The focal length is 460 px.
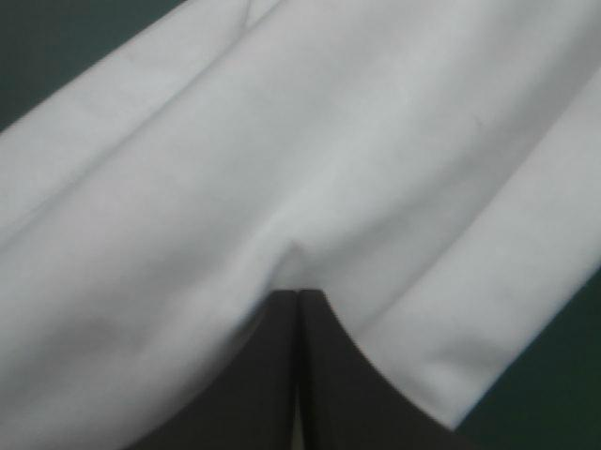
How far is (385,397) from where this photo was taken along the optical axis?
0.235 ft

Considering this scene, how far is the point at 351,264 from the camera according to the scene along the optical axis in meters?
0.127

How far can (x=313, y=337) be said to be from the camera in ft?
0.299

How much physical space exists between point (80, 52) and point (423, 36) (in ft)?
0.309

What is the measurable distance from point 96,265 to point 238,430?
6.3 centimetres

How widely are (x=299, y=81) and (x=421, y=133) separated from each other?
0.037 metres

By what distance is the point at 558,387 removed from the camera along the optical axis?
145mm

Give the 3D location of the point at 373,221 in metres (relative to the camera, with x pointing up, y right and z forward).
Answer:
(-0.005, 0.021, 0.127)

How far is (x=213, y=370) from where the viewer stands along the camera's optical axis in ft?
0.382

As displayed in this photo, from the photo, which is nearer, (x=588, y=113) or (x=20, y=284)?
(x=20, y=284)

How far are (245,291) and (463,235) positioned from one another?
0.217 feet

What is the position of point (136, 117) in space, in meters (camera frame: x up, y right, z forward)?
(0.022, -0.041, 0.119)

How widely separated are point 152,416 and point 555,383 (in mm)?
119

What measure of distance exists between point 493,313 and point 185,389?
0.282 feet

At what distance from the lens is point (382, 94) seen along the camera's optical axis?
13.0 cm

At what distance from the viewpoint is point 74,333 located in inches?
4.27

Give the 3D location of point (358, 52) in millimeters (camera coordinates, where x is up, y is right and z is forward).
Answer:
(42, 17, 129)

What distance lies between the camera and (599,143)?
0.143 m

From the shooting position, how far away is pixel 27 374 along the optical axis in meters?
0.107
